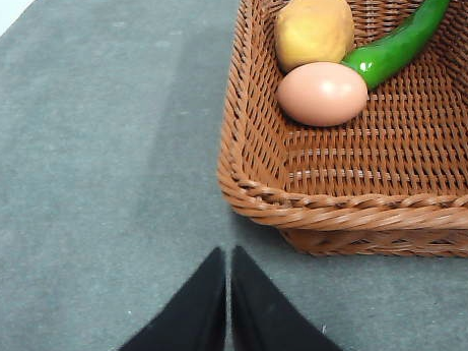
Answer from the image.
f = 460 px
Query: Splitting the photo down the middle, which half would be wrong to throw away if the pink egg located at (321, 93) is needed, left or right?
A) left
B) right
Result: B
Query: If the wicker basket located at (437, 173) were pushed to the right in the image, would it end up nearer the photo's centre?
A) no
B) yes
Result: A
